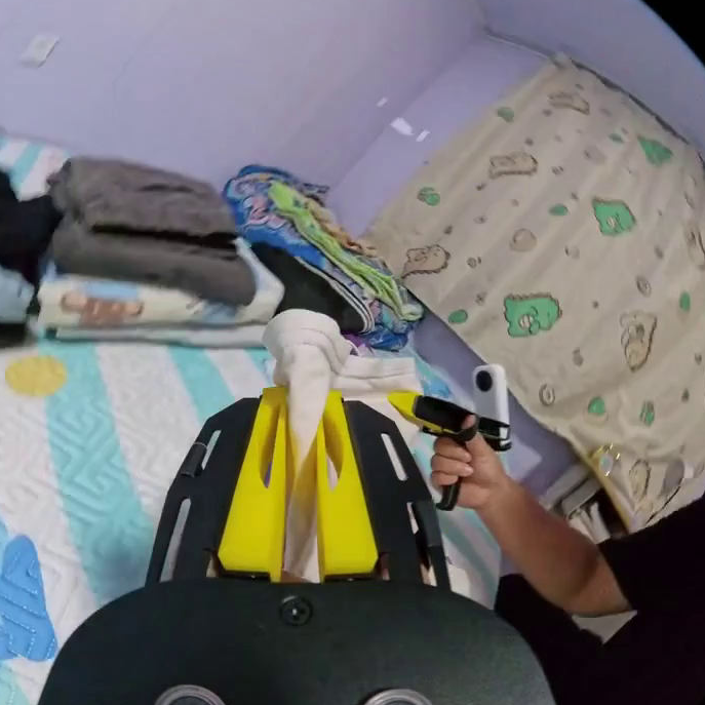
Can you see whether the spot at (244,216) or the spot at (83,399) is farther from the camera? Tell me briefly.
I think the spot at (244,216).
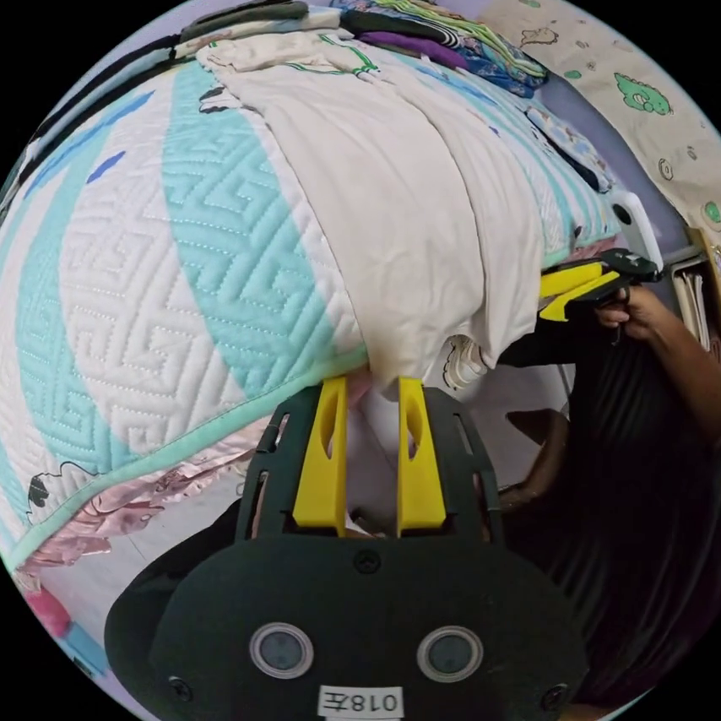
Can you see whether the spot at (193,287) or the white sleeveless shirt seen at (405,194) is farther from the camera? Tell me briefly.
I think the white sleeveless shirt seen at (405,194).
